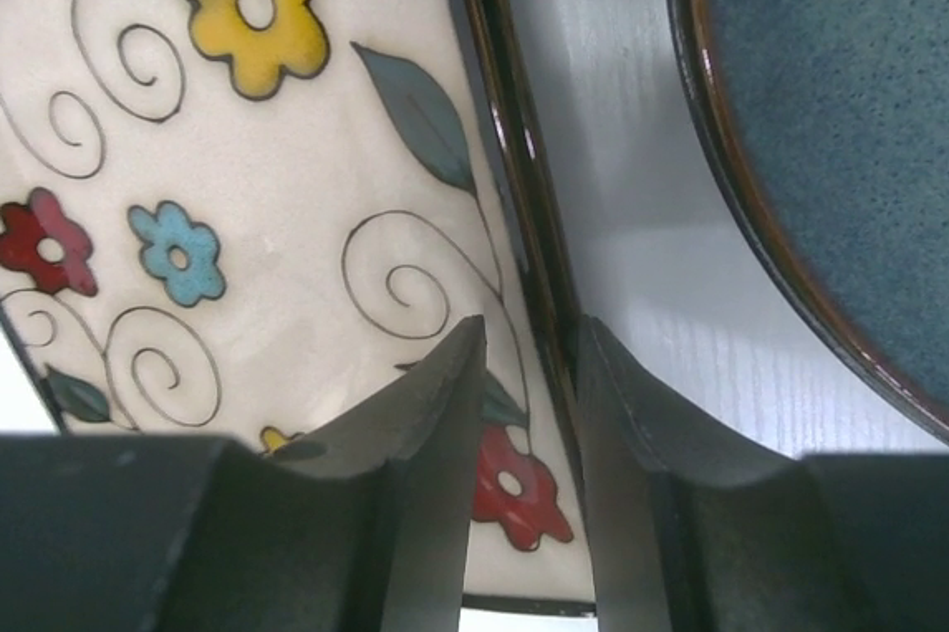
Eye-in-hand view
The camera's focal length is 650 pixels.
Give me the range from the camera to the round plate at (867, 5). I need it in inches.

The photo places the round plate at (867, 5) at a depth of 4.2 in.

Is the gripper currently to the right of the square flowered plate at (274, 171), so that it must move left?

Yes.

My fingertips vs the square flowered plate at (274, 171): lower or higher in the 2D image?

The fingertips are lower in the 2D image.

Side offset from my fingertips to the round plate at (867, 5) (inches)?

The arm's lateral step to align the jaws with the round plate at (867, 5) is 2.2 in to the right.

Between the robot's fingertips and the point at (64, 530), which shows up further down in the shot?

The point at (64, 530) is further down in the shot.

